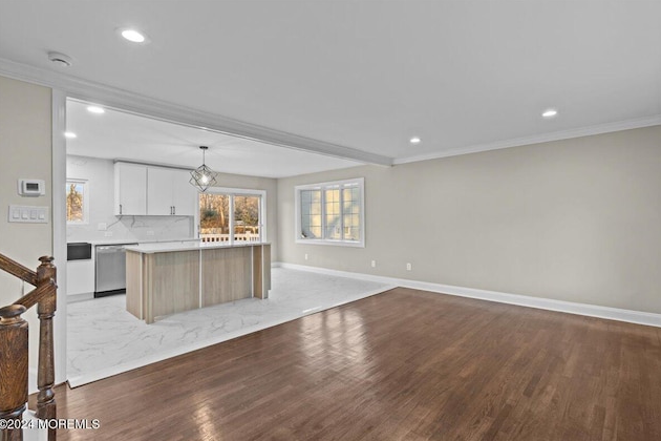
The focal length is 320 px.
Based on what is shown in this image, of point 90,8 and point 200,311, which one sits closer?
point 90,8

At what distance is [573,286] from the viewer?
436 cm

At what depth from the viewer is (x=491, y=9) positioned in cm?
185

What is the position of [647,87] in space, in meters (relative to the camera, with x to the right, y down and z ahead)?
(2.94, -1.23, 2.97)

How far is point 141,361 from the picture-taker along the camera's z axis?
2905 millimetres

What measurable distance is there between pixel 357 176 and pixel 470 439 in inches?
220

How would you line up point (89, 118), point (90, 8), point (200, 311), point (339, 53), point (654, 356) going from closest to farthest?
point (90, 8) → point (339, 53) → point (654, 356) → point (89, 118) → point (200, 311)

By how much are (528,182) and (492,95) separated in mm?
2193

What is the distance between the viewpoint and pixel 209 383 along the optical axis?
2.54 m

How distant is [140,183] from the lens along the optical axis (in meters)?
6.19

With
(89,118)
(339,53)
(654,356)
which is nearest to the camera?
(339,53)

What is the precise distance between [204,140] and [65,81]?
2124mm

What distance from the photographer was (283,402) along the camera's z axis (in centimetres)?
229

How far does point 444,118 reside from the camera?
12.5ft

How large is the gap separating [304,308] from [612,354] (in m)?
3.48

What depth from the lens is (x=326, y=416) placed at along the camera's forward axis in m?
2.13

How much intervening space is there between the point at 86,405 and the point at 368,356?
2209mm

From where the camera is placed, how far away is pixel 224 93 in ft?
10.00

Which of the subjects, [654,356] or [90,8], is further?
[654,356]

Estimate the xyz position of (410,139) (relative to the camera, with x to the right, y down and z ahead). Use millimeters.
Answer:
(1198, -1213, 4779)

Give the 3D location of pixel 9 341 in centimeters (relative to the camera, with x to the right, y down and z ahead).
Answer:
(-85, 32, 85)

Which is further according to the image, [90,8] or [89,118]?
[89,118]

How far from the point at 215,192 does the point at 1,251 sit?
5318 millimetres
